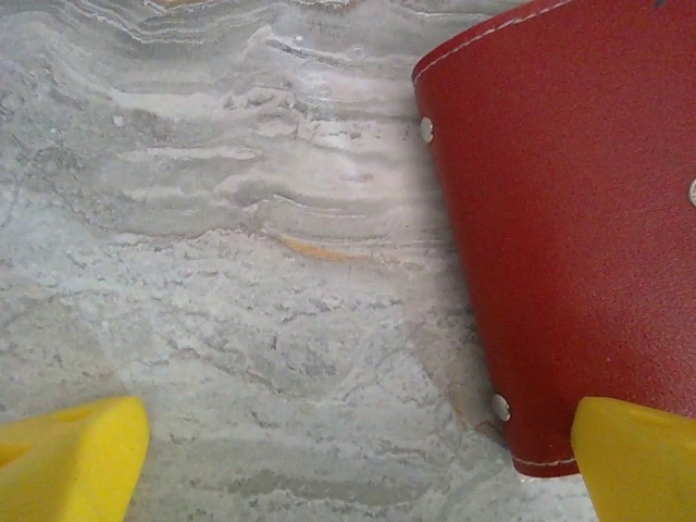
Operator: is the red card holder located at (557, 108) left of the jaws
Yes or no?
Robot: No
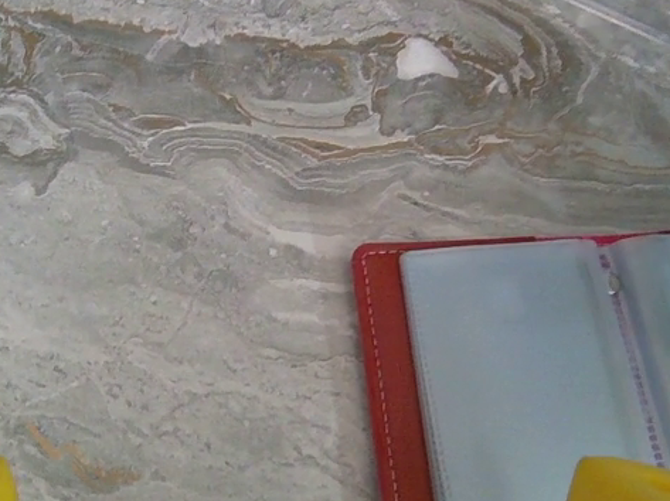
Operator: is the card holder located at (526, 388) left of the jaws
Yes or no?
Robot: No
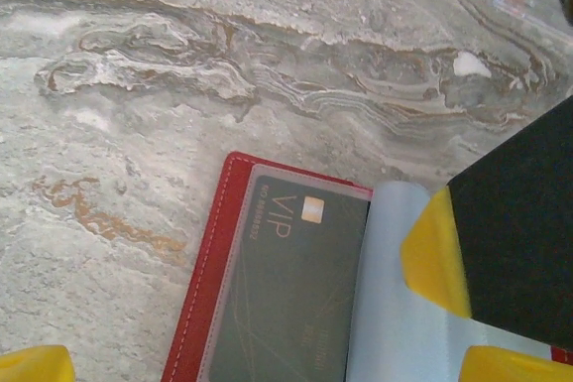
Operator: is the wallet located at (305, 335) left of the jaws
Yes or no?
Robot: No
